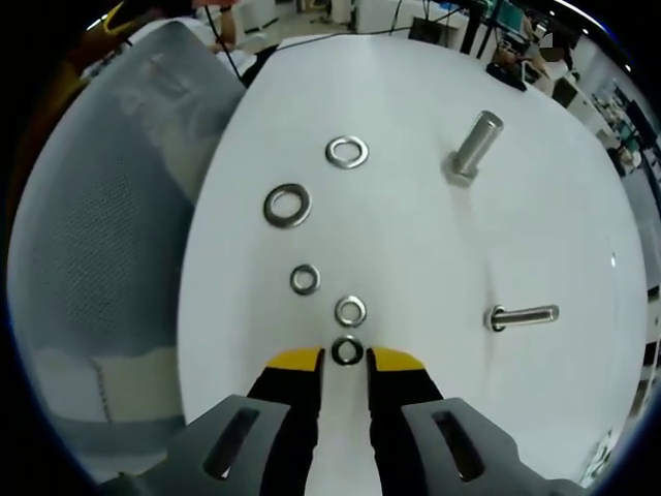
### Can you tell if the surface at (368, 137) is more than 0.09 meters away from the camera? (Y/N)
Y

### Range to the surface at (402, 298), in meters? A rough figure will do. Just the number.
0.13

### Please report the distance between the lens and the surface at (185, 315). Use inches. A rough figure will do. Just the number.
5

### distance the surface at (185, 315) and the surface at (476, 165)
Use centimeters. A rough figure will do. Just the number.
25

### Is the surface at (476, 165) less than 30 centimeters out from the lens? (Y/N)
Y

